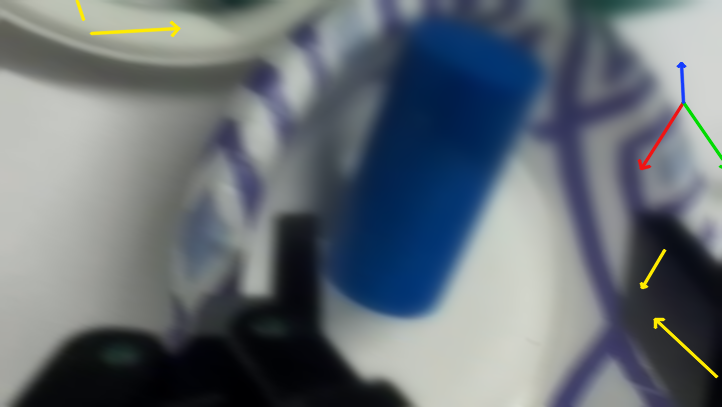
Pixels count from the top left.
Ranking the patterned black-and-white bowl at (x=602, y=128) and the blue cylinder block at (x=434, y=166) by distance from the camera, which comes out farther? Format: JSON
{"result": "patterned black-and-white bowl"}
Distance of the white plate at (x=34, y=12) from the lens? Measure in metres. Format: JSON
{"result_m": 0.178}
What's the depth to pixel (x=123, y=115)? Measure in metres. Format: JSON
{"result_m": 0.201}
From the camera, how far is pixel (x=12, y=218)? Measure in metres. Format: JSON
{"result_m": 0.188}
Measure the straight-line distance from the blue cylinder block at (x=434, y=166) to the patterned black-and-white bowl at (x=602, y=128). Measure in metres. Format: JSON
{"result_m": 0.071}
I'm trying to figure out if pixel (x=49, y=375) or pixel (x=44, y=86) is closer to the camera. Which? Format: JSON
{"result": "pixel (x=49, y=375)"}
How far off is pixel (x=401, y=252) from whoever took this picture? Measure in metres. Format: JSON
{"result_m": 0.203}
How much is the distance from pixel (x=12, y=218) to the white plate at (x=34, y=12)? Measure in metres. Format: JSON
{"result_m": 0.042}
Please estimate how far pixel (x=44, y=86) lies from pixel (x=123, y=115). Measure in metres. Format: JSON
{"result_m": 0.018}
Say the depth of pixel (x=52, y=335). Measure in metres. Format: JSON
{"result_m": 0.192}
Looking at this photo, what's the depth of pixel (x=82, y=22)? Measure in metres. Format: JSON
{"result_m": 0.183}
